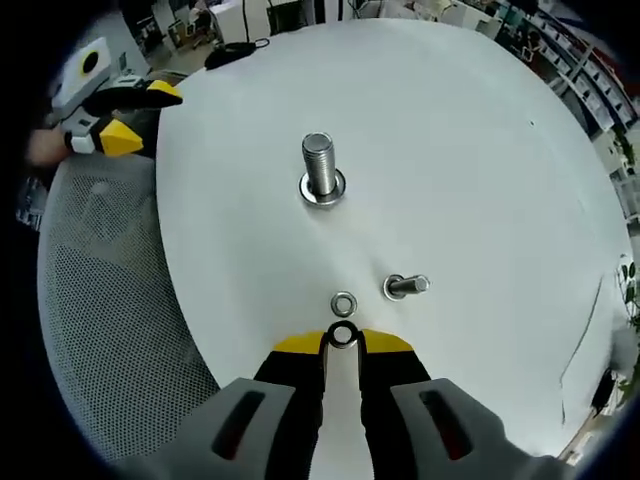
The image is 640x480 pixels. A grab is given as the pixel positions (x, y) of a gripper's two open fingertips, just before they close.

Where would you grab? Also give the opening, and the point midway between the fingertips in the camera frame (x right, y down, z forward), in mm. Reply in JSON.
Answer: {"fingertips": [[290, 157], [355, 183]], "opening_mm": 53, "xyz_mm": [-8, -49, 144]}

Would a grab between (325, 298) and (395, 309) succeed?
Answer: No

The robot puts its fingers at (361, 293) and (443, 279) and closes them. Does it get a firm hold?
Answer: Yes

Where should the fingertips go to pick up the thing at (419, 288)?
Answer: [[406, 261], [411, 309]]

